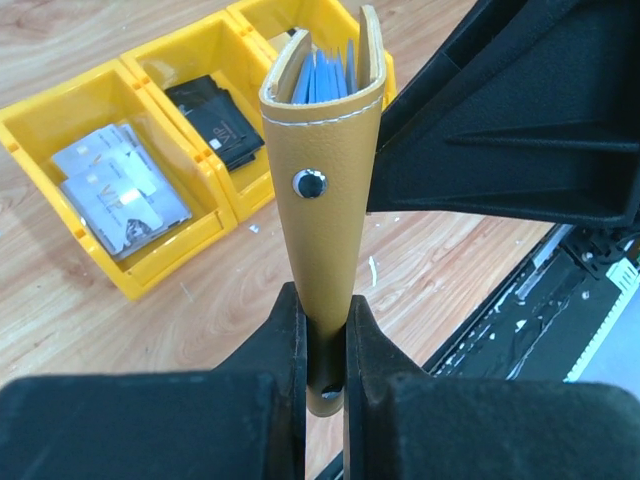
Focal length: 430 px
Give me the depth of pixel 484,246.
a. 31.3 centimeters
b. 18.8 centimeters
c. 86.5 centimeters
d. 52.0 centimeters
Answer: d. 52.0 centimeters
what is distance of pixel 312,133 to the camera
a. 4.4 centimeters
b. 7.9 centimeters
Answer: b. 7.9 centimeters
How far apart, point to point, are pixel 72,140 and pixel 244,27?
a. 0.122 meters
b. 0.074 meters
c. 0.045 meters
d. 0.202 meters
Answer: d. 0.202 meters
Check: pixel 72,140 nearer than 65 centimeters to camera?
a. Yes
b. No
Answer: a. Yes
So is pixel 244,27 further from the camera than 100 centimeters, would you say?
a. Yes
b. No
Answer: b. No
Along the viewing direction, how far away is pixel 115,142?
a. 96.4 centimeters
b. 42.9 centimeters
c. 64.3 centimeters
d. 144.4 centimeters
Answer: b. 42.9 centimeters
